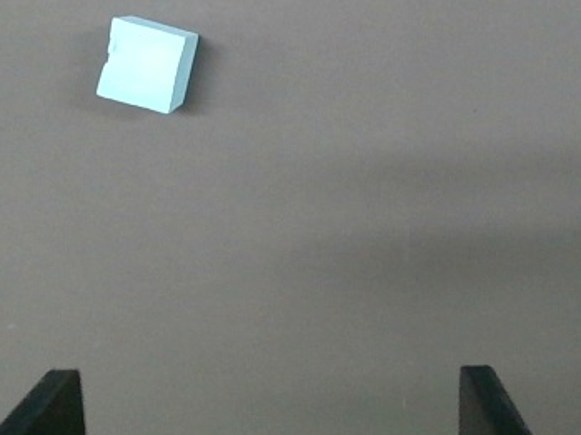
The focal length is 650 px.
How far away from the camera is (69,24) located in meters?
0.540

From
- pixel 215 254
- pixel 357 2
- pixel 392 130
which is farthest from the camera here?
pixel 215 254

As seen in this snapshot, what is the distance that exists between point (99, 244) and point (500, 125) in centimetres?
37.9

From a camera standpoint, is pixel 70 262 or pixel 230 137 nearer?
pixel 230 137

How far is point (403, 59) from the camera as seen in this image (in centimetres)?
54.3

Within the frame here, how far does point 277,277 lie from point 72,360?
21.7 cm

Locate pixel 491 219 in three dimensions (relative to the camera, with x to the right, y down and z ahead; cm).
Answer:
(18.5, 0.1, 58.8)

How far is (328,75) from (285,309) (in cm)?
22.3

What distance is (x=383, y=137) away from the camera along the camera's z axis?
1.854 feet

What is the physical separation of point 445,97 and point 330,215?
0.147m

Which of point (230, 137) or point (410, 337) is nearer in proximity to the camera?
point (230, 137)

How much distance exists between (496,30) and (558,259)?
0.222 meters

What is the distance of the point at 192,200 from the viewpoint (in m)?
0.589

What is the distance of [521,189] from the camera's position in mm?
578

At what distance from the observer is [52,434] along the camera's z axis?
0.140 meters

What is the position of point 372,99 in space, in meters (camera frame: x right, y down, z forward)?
(0.071, -0.103, 0.554)

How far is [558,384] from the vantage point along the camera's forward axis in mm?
642

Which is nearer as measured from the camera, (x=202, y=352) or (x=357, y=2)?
(x=357, y=2)

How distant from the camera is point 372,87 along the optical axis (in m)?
0.551

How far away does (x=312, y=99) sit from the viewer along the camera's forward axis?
556mm

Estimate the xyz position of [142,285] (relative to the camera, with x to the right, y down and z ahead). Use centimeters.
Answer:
(-13.8, 6.3, 61.7)

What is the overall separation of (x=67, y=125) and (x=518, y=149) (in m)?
0.400

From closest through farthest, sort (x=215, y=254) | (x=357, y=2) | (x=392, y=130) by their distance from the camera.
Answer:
(x=357, y=2) → (x=392, y=130) → (x=215, y=254)
